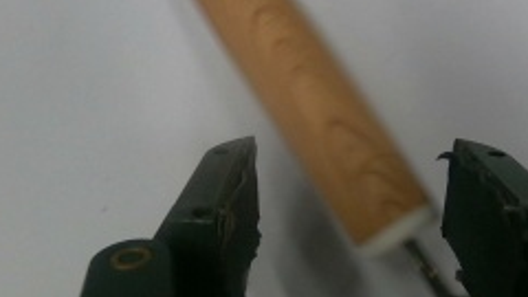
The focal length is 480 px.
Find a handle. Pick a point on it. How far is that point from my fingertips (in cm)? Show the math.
Where the fingertips would meet: at (342, 183), depth: about 11.2 cm
Handle: at (335, 137), depth: about 10.4 cm
Ahead = object depth - fingertip depth = 10.4 - 11.2 = -0.8 cm
Right of the fingertips: about -0.2 cm
Down from the fingertips: about -1.0 cm
Distance = sqrt(ahead^2 + right^2 + down^2) = sqrt((-0.8)^2 + (-0.2)^2 + (-1.0)^2) = 1.3 cm
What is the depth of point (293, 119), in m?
0.108
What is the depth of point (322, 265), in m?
0.127
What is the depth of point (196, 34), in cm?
13.8
